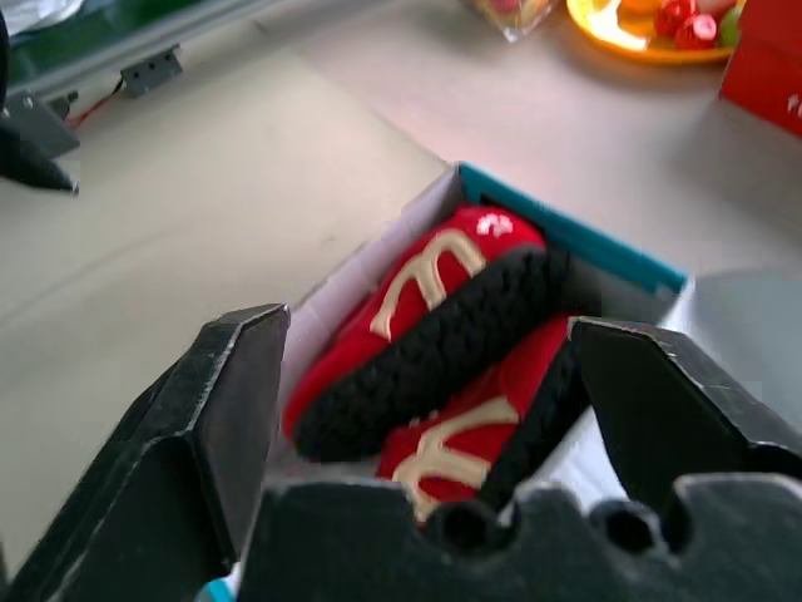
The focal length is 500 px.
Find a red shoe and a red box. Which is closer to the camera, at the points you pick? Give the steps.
Red shoe: at (471, 287), depth ≈ 22.8 cm
Red box: at (765, 72), depth ≈ 31.4 cm
Depths: 22.8 < 31.4
Closer: red shoe
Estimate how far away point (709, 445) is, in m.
0.063
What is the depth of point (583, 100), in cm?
36.4
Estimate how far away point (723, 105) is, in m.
0.337
